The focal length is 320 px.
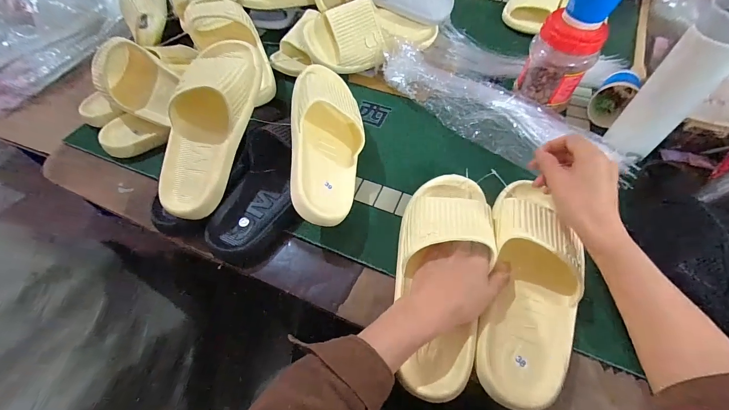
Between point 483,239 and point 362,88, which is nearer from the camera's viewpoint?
point 483,239

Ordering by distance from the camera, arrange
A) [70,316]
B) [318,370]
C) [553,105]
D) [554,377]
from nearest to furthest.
[318,370], [554,377], [70,316], [553,105]

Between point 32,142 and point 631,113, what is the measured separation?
38.71 inches

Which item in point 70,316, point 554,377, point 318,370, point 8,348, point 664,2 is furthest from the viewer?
point 664,2

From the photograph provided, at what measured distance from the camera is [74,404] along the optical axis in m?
0.377

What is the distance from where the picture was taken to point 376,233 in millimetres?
429

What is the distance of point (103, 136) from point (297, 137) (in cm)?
32.5

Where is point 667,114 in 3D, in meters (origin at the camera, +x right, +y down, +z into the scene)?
(0.401, -0.119, 0.425)

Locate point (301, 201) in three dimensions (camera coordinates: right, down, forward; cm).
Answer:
(-7.3, -0.4, 36.7)

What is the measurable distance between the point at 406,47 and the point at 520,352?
0.499m

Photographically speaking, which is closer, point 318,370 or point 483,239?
point 318,370

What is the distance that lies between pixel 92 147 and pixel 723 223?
90.6 centimetres

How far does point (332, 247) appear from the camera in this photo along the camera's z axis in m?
0.418

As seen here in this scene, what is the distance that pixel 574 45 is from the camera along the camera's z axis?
446 millimetres

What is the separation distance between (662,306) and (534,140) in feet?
0.975

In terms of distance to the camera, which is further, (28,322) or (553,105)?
(553,105)

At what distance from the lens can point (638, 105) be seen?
0.441 metres

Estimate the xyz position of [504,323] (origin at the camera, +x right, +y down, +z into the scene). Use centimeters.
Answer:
(15.3, 13.0, 35.1)

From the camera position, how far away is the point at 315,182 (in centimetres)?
38.9

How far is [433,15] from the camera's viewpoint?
2.018 feet

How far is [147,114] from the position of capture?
506 mm

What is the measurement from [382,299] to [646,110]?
436mm

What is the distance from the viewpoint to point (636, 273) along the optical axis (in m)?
0.276
